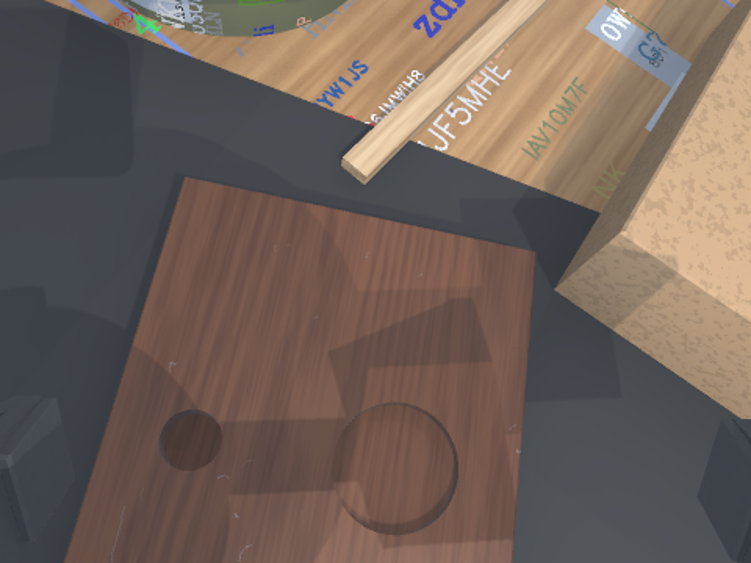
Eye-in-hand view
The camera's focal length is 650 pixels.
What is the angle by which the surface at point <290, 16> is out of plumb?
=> about 1°
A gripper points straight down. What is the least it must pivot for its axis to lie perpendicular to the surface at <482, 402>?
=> about 0°
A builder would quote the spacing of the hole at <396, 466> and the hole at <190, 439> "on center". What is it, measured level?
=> about 5.2 centimeters
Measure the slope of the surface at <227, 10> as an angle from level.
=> about 89°
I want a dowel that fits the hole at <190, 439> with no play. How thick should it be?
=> about 1.5 centimeters
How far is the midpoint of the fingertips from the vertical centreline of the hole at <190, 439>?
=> about 4.1 centimeters
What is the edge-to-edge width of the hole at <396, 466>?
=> about 3.4 centimeters
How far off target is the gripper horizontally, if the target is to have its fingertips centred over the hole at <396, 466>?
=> about 1.2 centimeters
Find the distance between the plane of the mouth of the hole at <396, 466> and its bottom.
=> about 0.4 centimeters
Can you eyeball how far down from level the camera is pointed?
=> about 68°
